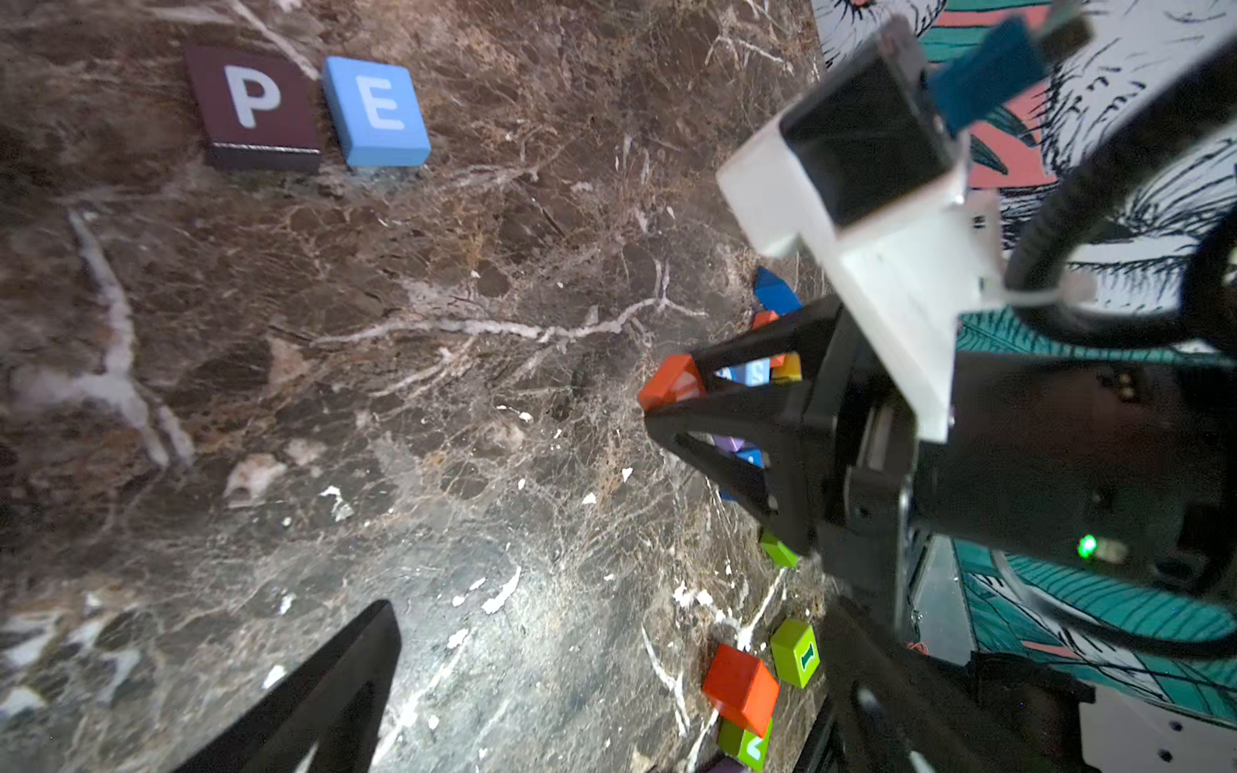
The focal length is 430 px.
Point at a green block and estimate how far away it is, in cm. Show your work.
Position in the image: (741, 742)
Edges: (718, 738), (767, 746)
Span in the image = sqrt((767 - 718)**2 + (746 - 738)**2) = 50 px
Real span ~ 3.2 cm
Distance from the camera = focal length * real span / span in the image = 430 * 3.2 / 50 = 27.5 cm
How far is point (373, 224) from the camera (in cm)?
16.8
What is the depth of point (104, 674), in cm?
11.4
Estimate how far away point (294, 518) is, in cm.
14.4
